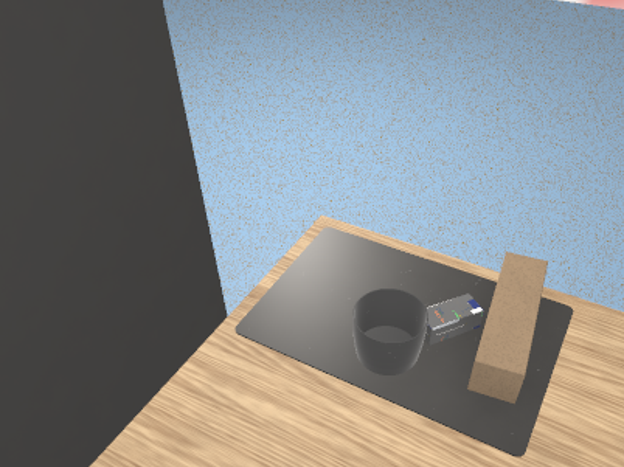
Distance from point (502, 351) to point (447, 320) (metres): 0.091 metres
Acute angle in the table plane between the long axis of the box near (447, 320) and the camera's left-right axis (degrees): 22°
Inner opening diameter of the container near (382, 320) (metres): 0.091 metres
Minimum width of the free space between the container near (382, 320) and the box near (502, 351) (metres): 0.065 metres
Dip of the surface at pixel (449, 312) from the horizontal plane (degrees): 1°
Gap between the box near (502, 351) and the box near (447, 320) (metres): 0.007 metres
